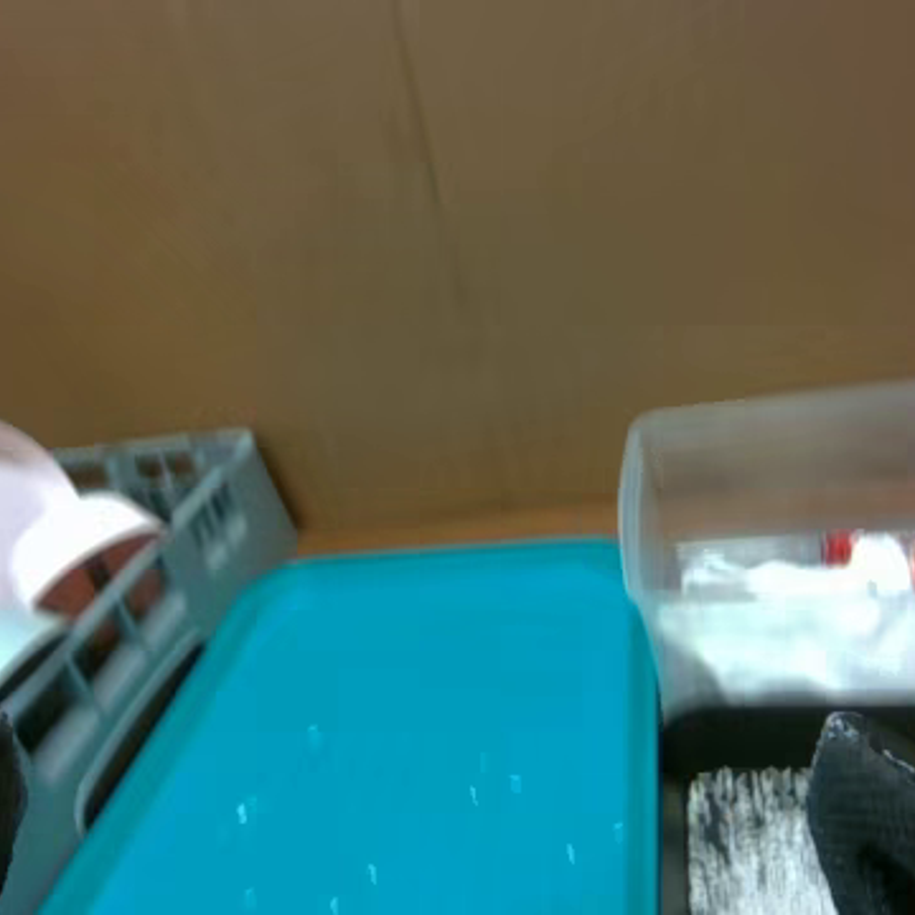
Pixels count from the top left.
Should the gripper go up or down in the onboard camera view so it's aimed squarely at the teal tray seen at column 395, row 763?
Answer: Down.
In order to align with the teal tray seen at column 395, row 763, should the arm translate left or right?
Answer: Left.
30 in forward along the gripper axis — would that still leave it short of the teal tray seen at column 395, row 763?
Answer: No.
